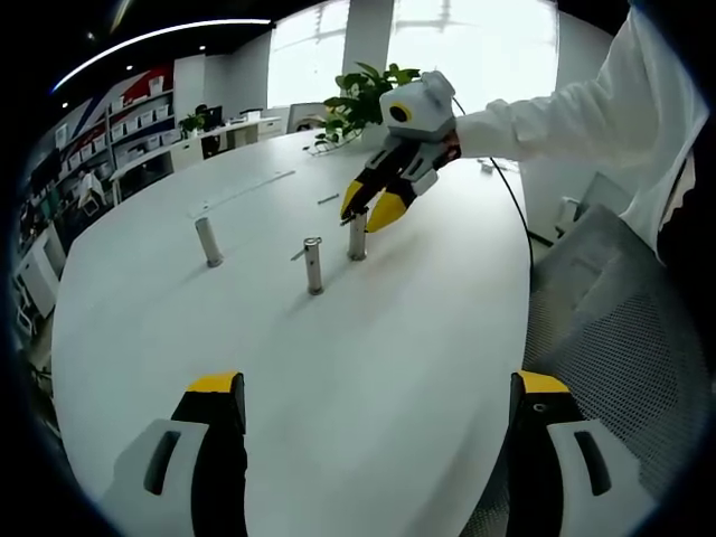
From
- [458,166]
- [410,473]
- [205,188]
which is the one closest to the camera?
[410,473]

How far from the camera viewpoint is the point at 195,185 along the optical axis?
1.652 ft

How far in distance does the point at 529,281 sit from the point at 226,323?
0.396m

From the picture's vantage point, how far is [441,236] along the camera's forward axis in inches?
14.20

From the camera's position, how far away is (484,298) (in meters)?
0.264

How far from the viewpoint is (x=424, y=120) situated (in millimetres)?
206

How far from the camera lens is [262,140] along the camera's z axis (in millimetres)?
2509

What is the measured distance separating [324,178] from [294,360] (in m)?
0.450

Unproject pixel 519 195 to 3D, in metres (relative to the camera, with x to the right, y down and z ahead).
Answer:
(0.464, -0.247, 0.621)

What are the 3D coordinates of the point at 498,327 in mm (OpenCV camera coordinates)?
(138, 60, 231)

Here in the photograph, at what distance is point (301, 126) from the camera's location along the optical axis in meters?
1.669

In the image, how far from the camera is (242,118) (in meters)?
2.625

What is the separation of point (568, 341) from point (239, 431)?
300 millimetres

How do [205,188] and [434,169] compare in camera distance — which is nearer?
[434,169]

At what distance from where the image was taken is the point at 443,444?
0.140 meters

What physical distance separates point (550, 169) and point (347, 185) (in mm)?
2197

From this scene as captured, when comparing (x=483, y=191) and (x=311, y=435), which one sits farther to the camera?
(x=483, y=191)
